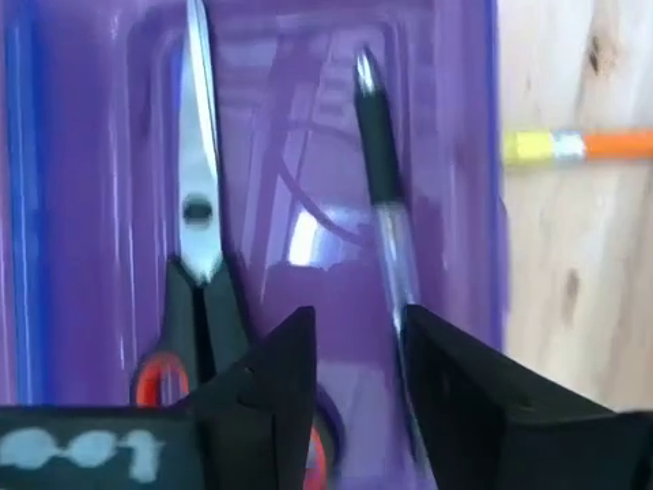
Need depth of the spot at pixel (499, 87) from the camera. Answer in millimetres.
That's 140 millimetres.
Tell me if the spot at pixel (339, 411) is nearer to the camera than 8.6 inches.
Yes.
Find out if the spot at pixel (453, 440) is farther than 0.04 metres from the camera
Yes.
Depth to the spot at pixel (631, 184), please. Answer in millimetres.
134 millimetres or so.
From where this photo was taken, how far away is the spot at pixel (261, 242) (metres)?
Its depth is about 0.155 metres.
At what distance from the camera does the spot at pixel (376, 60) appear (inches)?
5.7 inches, roughly.
